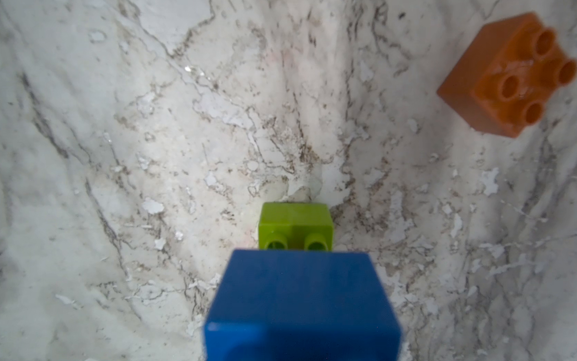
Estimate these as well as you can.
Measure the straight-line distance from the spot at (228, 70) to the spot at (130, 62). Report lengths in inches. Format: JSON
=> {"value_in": 1.4}
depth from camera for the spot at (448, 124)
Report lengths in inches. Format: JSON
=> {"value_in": 4.4}
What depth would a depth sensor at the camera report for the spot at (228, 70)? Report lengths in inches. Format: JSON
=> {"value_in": 3.6}
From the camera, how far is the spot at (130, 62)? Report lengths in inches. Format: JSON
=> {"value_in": 3.4}
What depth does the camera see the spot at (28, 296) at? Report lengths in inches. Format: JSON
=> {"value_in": 4.5}
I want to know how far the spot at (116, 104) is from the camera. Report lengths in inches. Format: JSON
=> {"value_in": 3.6}
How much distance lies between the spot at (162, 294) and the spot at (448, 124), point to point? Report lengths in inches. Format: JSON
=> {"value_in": 6.5}
